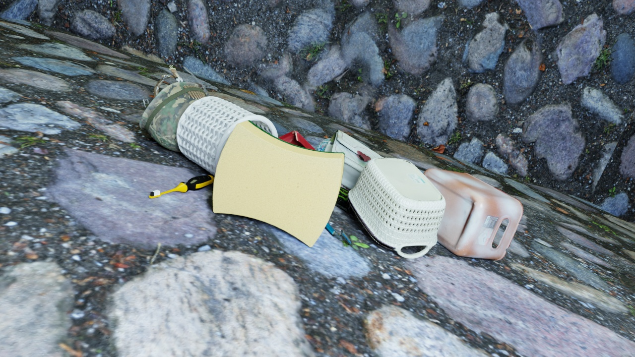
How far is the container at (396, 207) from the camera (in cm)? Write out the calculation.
Edge pixels: (352, 188), (436, 242)
Real size across the view ≈ 24.4 cm
Size in pixels = sqrt((436 - 352)^2 + (242 - 188)^2) = 100 px
Focal length ≈ 460 px
Distance from the camera = focal length * real size / size in pixels = 460 * 24.4 / 100 = 112.2 cm
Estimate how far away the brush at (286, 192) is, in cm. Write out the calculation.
Edge pixels: (217, 162), (336, 202)
Real size across the view ≈ 25.9 cm
Size in pixels = sqrt((336 - 217)^2 + (202 - 162)^2) = 126 px
Distance from the camera = focal length * real size / size in pixels = 460 * 25.9 / 126 = 94.6 cm
